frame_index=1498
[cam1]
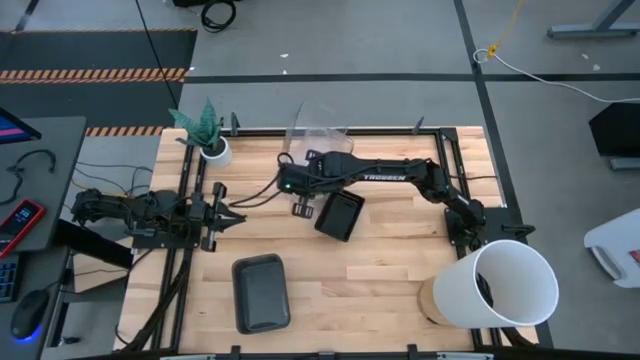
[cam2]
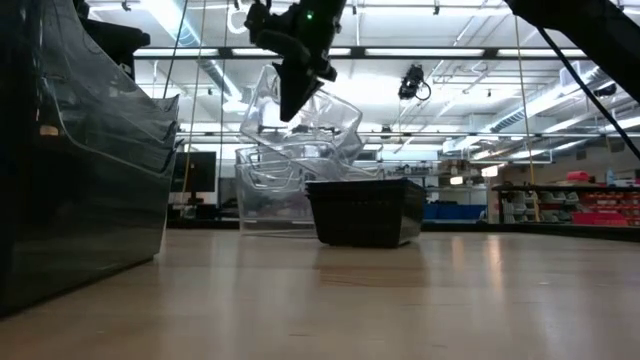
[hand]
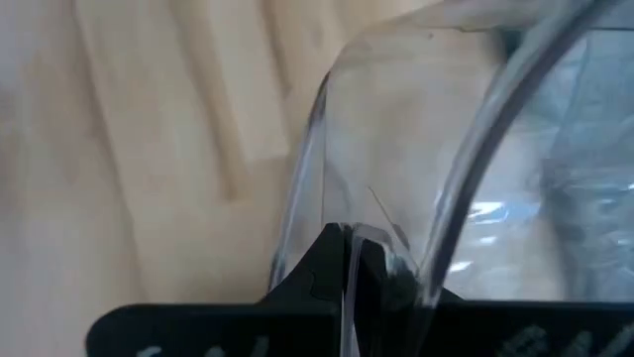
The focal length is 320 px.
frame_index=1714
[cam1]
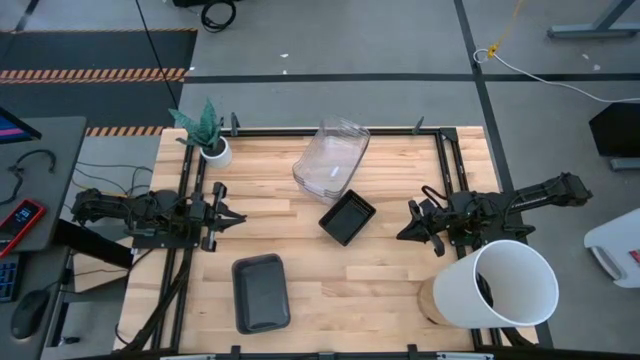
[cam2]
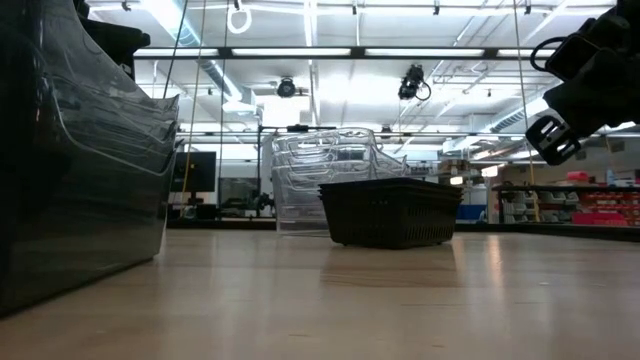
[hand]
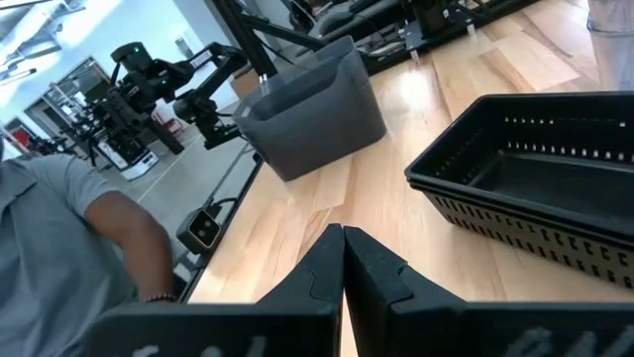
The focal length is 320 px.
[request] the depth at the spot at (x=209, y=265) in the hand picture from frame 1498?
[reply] approx. 25.4 centimeters
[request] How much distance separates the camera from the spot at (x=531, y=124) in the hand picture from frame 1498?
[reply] approx. 34.1 centimeters
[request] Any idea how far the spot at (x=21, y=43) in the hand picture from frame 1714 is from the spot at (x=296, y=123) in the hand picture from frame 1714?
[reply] approx. 435.2 centimeters
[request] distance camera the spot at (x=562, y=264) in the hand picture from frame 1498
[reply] approx. 34.3 centimeters
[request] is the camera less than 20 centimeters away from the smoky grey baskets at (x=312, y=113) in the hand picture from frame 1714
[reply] nope
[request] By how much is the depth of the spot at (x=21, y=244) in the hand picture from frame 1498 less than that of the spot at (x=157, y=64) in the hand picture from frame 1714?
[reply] 52.6 centimeters
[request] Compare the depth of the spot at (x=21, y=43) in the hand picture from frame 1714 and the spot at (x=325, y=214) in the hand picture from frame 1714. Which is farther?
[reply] the spot at (x=21, y=43) in the hand picture from frame 1714
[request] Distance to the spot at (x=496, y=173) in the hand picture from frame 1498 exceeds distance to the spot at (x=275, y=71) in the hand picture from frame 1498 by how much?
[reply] approx. 5.5 centimeters
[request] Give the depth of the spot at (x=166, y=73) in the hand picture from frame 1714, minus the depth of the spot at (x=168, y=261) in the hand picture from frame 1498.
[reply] 51.9 centimeters
